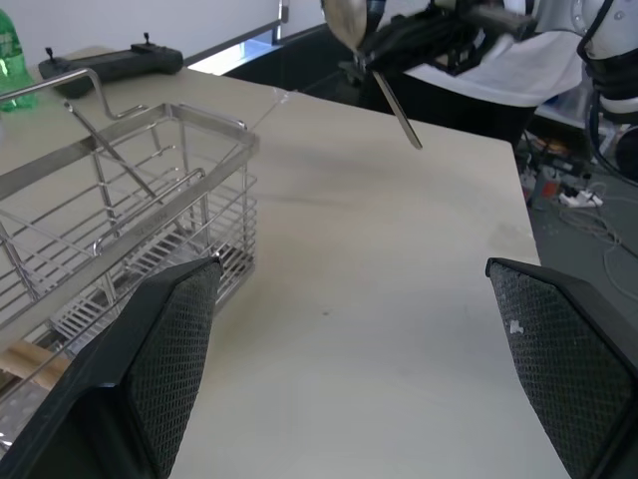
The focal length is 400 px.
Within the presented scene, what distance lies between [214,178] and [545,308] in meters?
0.188

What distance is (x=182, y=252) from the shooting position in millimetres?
294

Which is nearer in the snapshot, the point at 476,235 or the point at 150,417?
the point at 150,417

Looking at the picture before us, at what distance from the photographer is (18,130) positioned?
1.634ft

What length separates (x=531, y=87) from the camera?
73.3cm

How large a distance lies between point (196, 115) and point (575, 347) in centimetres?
26.7

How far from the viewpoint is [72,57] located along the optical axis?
0.625 m

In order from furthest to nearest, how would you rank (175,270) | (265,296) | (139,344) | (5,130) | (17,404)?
(5,130), (265,296), (17,404), (175,270), (139,344)

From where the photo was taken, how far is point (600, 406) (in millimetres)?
62

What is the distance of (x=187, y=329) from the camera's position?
0.079 m

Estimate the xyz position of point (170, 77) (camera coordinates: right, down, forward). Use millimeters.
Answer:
(-255, -282, 671)

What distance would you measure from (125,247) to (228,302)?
15.0 cm

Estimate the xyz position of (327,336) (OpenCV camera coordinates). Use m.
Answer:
(0.006, 0.075, 0.308)

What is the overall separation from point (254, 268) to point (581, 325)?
301mm

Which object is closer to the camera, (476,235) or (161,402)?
(161,402)

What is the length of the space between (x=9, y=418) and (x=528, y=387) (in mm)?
283

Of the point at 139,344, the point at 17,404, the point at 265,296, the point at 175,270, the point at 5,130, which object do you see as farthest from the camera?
the point at 5,130

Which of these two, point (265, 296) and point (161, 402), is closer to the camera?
point (161, 402)

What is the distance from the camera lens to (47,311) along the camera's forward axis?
0.157 m

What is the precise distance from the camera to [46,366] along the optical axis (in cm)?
20.0

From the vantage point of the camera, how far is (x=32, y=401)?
23.7 cm

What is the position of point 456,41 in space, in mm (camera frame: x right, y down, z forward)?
(102, -150, 292)

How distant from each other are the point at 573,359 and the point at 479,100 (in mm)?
810
